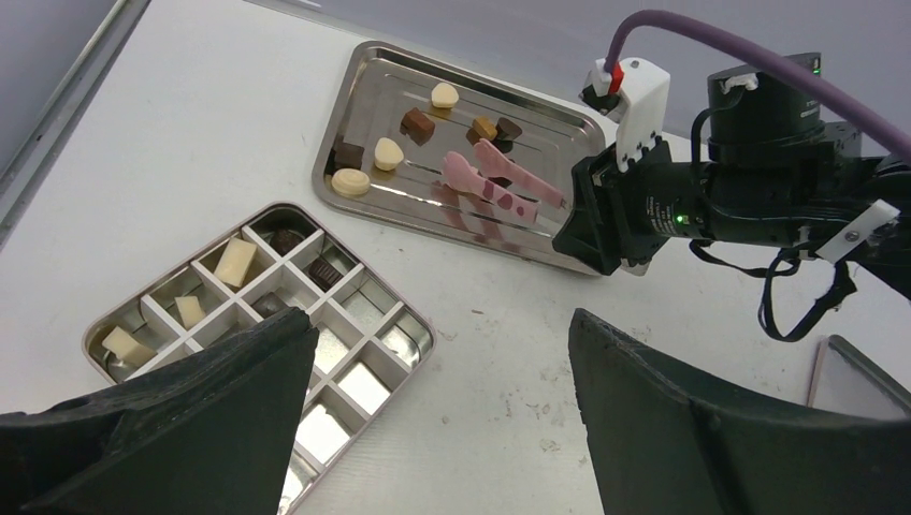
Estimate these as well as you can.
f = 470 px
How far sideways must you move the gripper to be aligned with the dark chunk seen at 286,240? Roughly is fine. About 14 cm to the left.
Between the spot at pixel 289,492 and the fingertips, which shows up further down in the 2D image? The spot at pixel 289,492 is further down in the 2D image.
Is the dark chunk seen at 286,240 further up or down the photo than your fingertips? In the photo, the dark chunk seen at 286,240 appears further up.
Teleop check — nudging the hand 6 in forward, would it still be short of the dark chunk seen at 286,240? Yep
